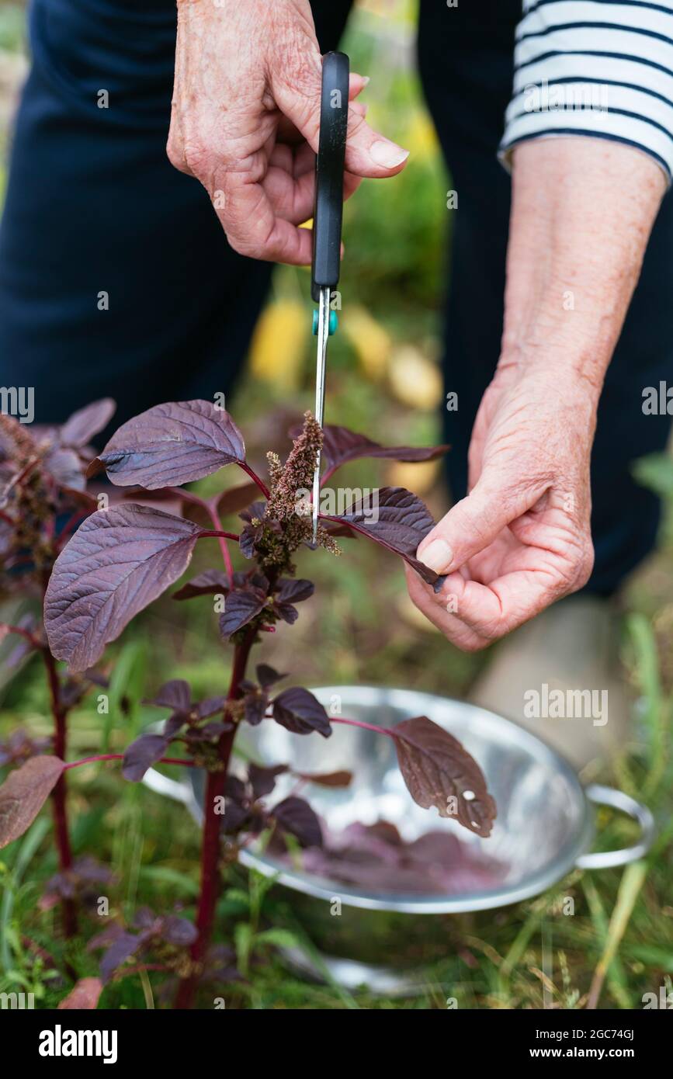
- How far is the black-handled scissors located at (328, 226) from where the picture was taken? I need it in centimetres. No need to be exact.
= 61
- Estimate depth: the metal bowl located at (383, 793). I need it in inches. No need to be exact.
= 35
